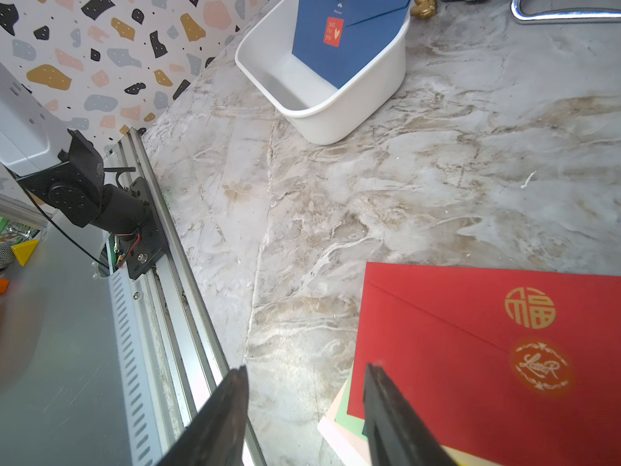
Relative to my fingers, the red envelope @ (503, 362) is on my right.
Projected onto the approach axis, the distance from the fingertips to the red envelope @ (503, 362) comes to fifty-three millimetres.
